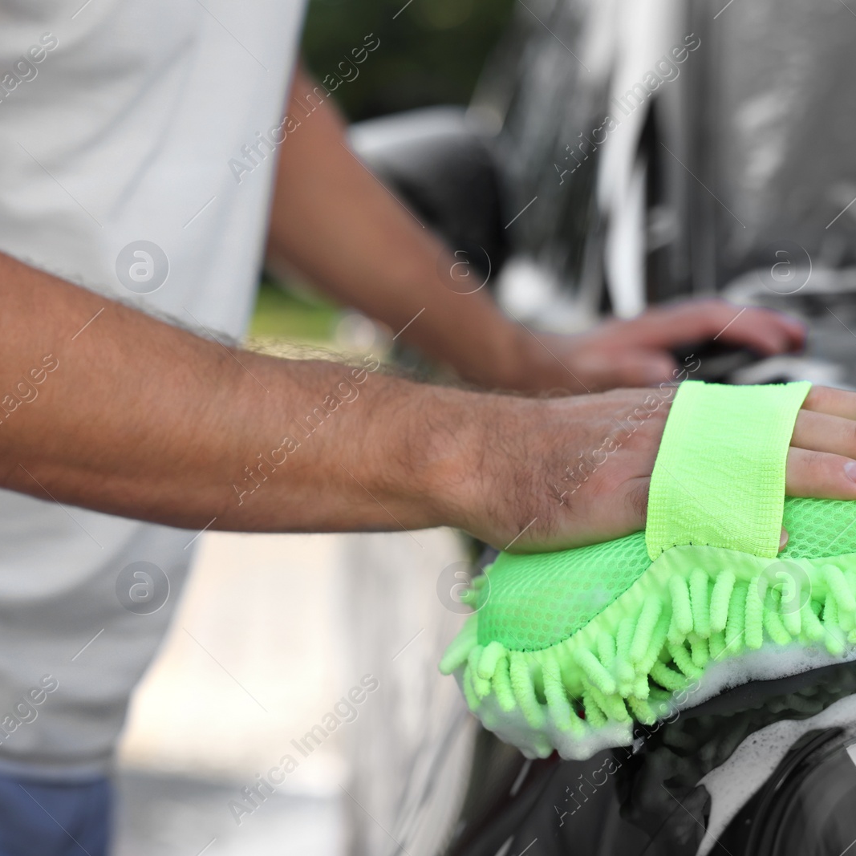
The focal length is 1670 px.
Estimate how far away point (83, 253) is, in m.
0.74
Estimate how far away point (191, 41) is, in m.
0.77
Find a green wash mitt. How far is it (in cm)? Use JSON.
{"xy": [754, 590], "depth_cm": 56.8}
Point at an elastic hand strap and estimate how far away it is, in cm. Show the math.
Pixel: (724, 468)
Endpoints: (653, 560), (759, 387)
Span in the image = sqrt((759 - 653)^2 + (560 - 387)^2) = 203 px
Real span ≈ 7.2 cm
Distance from the camera = focal length * real span / span in the image = 1670 * 7.2 / 203 = 59.2 cm
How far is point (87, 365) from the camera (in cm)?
60.1
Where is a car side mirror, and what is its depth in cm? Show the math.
Pixel: (441, 177)
Endpoints: (387, 115), (506, 256)
Span in the image = sqrt((506 - 387)^2 + (256 - 115)^2) = 185 px
Real span ≈ 12.8 cm
Distance from the camera = focal length * real span / span in the image = 1670 * 12.8 / 185 = 115.5 cm
